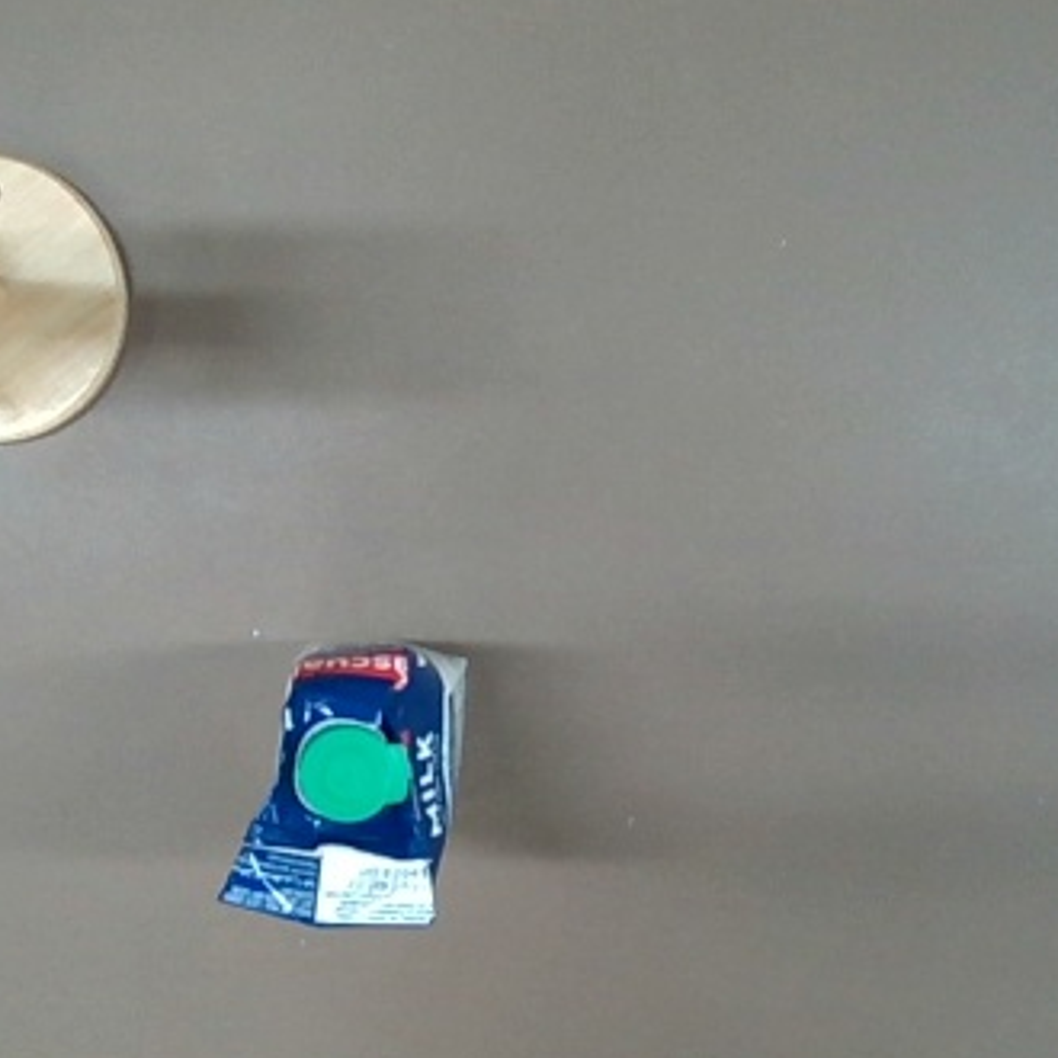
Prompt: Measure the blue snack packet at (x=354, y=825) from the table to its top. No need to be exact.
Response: I'd say 0.20 m.

